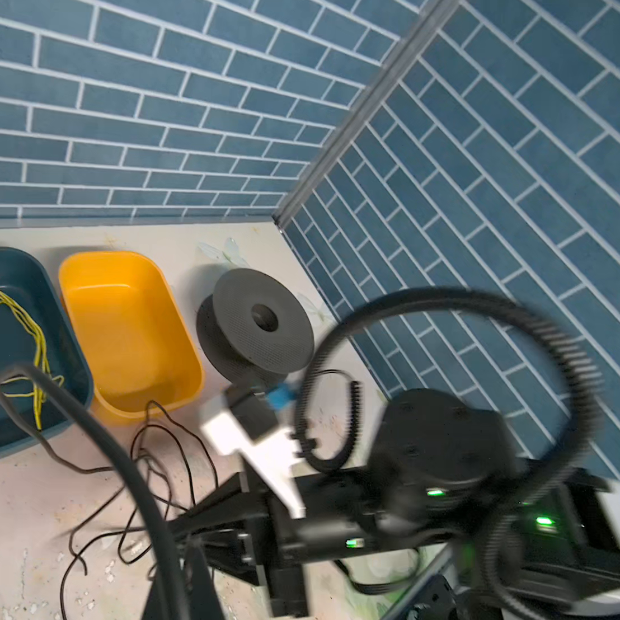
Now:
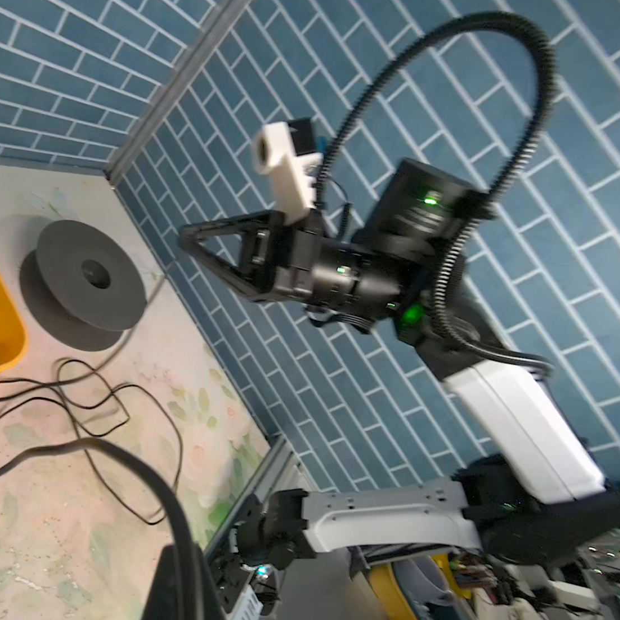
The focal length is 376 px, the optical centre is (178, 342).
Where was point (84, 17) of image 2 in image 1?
[264, 87]
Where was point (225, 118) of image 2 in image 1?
[409, 150]
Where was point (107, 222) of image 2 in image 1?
[275, 266]
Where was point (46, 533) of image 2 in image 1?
hidden
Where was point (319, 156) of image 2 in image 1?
moved
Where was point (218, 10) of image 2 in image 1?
[402, 42]
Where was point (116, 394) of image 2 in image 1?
hidden
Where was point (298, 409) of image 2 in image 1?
hidden
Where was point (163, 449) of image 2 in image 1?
hidden
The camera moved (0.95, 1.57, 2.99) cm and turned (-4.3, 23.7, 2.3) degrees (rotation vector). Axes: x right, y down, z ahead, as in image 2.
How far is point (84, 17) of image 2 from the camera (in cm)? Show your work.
Match in image 1: (264, 87)
Lens distortion: small, but non-square pixels can throw off triangulation
Depth by eye ≈ 57.6 cm
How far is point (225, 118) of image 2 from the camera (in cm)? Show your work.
Match in image 1: (409, 150)
Lens distortion: small, but non-square pixels can throw off triangulation
Depth by eye ≈ 78.1 cm
